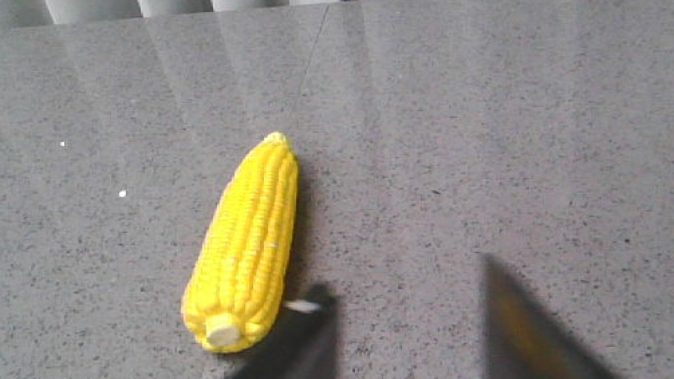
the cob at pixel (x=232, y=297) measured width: 47 millimeters
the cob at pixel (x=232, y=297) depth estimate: 331 millimeters
